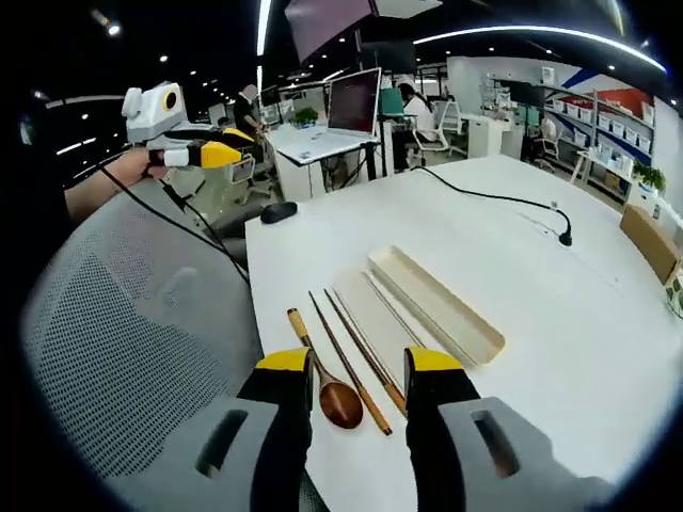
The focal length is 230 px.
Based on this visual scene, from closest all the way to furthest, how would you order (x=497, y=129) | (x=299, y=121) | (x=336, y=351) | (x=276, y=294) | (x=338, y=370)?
(x=338, y=370), (x=336, y=351), (x=276, y=294), (x=299, y=121), (x=497, y=129)

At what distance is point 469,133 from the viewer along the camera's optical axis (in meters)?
3.194

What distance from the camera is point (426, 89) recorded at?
14.070ft

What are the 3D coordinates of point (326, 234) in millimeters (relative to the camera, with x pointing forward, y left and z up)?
(469, 58, 32)

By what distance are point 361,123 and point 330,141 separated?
0.422ft

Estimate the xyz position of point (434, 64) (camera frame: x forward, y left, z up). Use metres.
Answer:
(3.888, -1.990, 4.555)

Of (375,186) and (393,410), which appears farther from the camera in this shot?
(375,186)

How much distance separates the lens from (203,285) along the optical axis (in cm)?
25.8

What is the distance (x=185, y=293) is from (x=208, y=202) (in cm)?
345.9

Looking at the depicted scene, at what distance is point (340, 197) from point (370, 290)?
0.351 metres

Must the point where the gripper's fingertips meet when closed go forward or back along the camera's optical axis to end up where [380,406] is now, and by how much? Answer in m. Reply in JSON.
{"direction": "forward", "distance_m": 0.063}

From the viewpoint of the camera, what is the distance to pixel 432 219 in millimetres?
471

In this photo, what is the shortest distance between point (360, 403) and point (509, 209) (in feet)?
1.802

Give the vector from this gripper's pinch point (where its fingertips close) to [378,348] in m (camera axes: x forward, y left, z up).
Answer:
(0.123, -0.018, -0.063)

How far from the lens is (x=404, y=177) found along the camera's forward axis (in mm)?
688

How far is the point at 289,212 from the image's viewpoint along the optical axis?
55.2 centimetres

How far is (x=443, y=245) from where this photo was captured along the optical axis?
39.2cm

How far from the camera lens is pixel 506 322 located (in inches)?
9.57

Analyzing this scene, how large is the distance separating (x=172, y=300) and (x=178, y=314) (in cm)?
1.7

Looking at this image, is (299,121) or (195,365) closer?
(195,365)

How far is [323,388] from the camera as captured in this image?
8.07 inches

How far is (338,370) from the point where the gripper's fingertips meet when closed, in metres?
0.137

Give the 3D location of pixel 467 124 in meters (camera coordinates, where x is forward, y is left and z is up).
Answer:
(3.215, -2.038, 2.242)

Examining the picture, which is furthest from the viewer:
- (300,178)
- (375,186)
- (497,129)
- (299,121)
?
(497,129)

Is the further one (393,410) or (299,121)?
(299,121)

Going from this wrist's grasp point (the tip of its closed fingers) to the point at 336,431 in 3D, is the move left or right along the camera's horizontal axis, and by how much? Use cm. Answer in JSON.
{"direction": "left", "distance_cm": 2.9}

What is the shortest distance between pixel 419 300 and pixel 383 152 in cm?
197.9
